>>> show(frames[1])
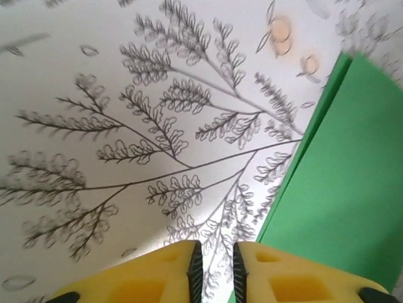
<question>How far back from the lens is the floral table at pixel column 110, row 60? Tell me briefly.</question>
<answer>3.6 in from the camera.</answer>
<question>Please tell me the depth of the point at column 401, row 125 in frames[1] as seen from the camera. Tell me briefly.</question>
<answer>About 6.3 in.</answer>
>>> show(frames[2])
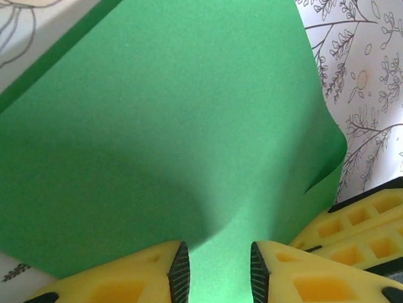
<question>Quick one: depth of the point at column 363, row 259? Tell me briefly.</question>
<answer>Somewhere near 4.2 in.</answer>
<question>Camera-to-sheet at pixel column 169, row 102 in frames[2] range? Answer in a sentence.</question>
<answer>The camera is 3.2 in from the sheet at pixel column 169, row 102 in frames[2].</answer>
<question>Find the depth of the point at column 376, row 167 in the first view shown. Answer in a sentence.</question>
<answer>The camera is 6.1 in from the point at column 376, row 167 in the first view shown.</answer>
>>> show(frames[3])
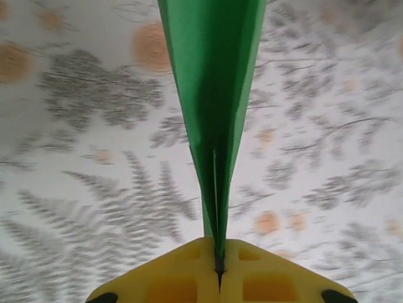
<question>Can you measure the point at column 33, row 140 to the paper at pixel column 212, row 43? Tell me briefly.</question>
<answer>Just about 7.2 in.</answer>
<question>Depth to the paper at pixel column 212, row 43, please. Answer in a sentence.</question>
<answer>The camera is 3.4 in from the paper at pixel column 212, row 43.</answer>
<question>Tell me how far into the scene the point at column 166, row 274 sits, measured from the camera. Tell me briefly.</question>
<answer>Maybe 2.8 in.</answer>
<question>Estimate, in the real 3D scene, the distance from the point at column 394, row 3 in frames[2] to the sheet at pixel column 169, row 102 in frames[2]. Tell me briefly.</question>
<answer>Close to 5.4 in.</answer>
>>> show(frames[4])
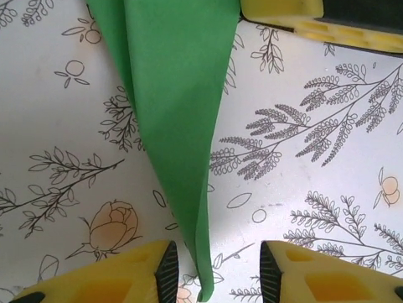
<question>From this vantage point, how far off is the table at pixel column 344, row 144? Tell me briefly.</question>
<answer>Roughly 5.7 in from the viewpoint.</answer>
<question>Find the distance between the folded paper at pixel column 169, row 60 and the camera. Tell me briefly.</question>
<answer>It's roughly 4.5 in from the lens.</answer>
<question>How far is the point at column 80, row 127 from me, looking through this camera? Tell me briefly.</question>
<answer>Close to 4.5 in.</answer>
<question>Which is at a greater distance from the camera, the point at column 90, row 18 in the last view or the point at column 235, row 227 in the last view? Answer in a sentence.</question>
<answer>It would be the point at column 235, row 227 in the last view.</answer>
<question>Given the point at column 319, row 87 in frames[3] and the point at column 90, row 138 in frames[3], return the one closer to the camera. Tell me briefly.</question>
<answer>The point at column 90, row 138 in frames[3] is closer.</answer>
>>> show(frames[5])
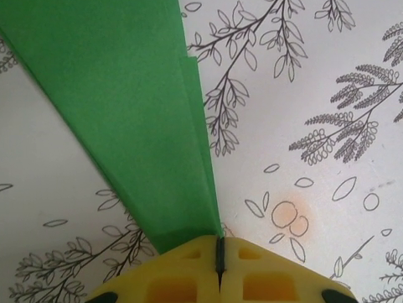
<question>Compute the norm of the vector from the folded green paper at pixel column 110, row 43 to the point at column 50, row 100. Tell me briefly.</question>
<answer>That's roughly 0.9 in.</answer>
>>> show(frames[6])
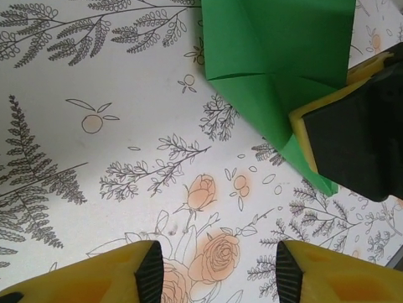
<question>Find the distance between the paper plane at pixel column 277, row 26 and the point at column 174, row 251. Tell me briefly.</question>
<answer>It's about 5.0 in.</answer>
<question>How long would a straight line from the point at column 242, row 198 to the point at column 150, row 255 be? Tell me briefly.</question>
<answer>Looks like 4.3 in.</answer>
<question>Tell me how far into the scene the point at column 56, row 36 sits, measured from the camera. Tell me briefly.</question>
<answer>Around 5.0 in.</answer>
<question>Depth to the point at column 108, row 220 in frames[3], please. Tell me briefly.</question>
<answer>The depth is 9.2 in.</answer>
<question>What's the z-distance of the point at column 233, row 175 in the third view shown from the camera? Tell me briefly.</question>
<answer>Somewhere near 10.2 in.</answer>
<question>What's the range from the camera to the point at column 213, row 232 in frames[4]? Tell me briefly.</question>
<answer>About 5.2 in.</answer>
